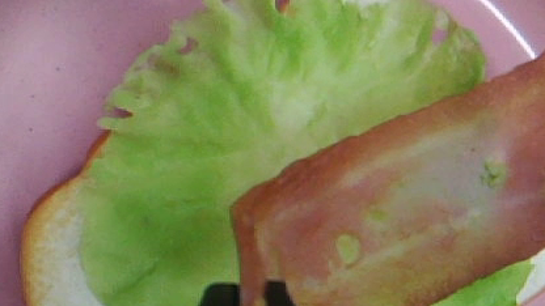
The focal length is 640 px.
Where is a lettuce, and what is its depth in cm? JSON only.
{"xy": [250, 86], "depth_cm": 16.6}
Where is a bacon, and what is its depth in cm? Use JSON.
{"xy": [376, 226], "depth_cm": 12.9}
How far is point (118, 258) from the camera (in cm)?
15.8
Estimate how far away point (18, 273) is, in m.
0.18
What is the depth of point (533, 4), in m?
0.19
